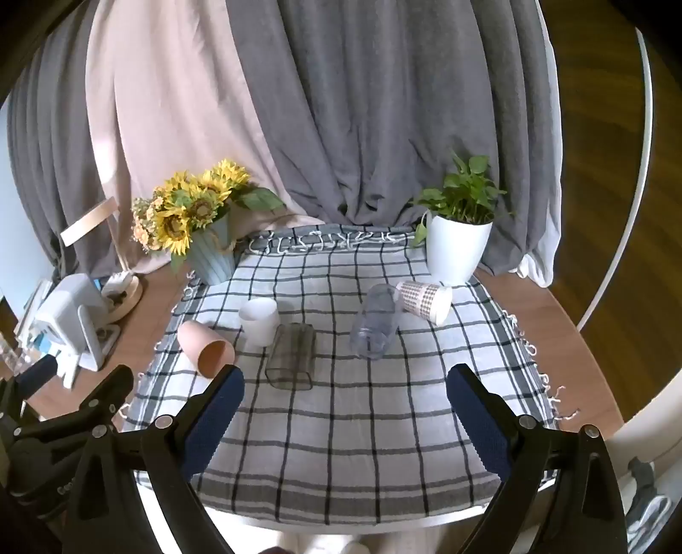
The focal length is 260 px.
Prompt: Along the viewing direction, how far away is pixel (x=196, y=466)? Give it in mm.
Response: The depth is 61 mm.

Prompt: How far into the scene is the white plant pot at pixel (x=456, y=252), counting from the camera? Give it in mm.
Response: 483 mm from the camera.

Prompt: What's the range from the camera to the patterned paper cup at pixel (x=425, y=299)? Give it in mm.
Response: Close to 434 mm.

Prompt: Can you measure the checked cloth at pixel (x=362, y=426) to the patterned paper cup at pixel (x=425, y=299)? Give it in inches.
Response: I get 9.1 in.

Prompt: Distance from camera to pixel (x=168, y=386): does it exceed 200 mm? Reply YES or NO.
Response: YES

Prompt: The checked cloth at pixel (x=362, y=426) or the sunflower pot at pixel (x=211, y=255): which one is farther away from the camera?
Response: That's the sunflower pot.

